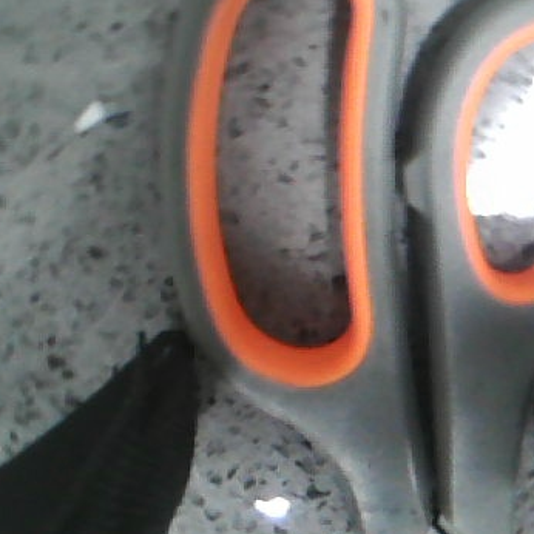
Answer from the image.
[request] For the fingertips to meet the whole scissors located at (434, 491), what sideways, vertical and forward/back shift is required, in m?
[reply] right: 0.010, down: 0.016 and back: 0.002
